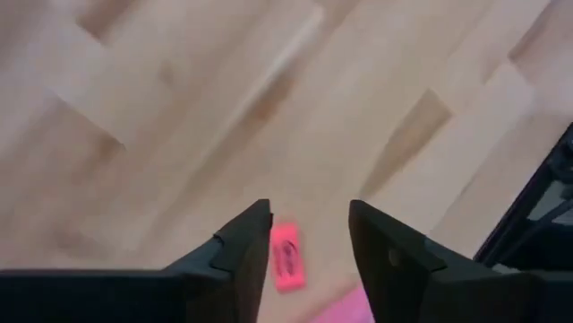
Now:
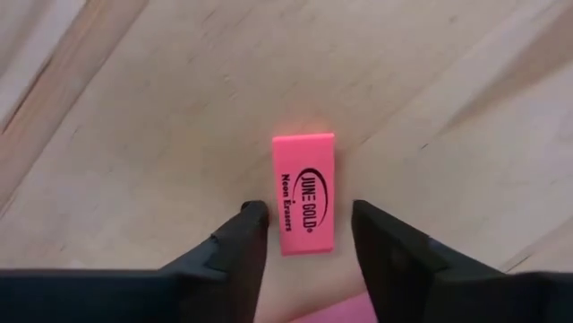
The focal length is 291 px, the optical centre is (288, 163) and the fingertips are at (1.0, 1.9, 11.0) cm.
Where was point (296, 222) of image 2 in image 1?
[283, 270]
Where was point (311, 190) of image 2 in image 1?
[288, 252]
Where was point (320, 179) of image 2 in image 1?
[293, 247]
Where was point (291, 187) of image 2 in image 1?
[278, 251]
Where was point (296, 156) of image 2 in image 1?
[280, 235]
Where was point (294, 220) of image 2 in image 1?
[282, 269]
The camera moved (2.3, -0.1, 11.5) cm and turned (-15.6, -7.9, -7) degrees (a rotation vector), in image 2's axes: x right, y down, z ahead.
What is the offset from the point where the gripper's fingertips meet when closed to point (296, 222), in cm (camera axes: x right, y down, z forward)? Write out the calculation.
Same point in image 1: (283, 270)
Lens distortion: small
Without the rotation = (283, 270) rotated by (15.6, 7.9, 7) degrees = (315, 188)
Disparity in y = 188 - 222 = -34 px
Pixels from centre = 188 - 163 = 25 px
Depth = (focal length × move down - pixels from centre × move ahead) / disparity = (291 × (-0.1) - 25 × 11.5) / (-34) = (-29.1 - 287.5) / (-34) = -316.6 / (-34) = 9.3 cm
Right of the camera = (x - centre x) × depth / focal length = (296 - 288) × 9.3 / 291 = 0.3 cm
Down from the camera = (y - centre y) × depth / focal length = (222 - 163) × 9.3 / 291 = 1.9 cm
Offset = (right, down, depth) - fingertips = (0.3, 1.9, 9.3) - (1.0, 1.9, 11.0) = (-0.7, 0.0, -1.7) cm
Between the fingers? yes
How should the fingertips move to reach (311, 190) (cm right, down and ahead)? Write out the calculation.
Same point in image 1: (288, 252)
Lens distortion: small, but the point shifts too little to triangulate reliably
Estimated depth ≈ 10.0 cm
Right of the camera = (x - centre x) × depth / focal length = (311 - 288) × 10.0 / 291 = 0.8 cm
Down from the camera = (y - centre y) × depth / focal length = (190 - 163) × 10.0 / 291 = 0.9 cm
Offset = (right, down, depth) - fingertips = (0.8, 0.9, 10.0) - (1.0, 1.9, 11.0) = (-0.2, -1.0, -1.0) cm
Between the fingers? maybe
